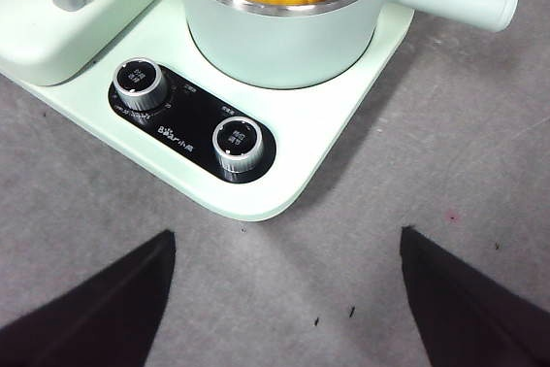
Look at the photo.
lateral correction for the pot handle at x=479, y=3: right
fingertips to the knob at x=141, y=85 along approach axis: 190 mm
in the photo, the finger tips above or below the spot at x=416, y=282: above
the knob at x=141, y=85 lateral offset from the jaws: left 100 mm
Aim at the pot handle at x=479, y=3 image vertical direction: up
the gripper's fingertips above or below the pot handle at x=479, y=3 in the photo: below
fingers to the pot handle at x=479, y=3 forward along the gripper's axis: 196 mm
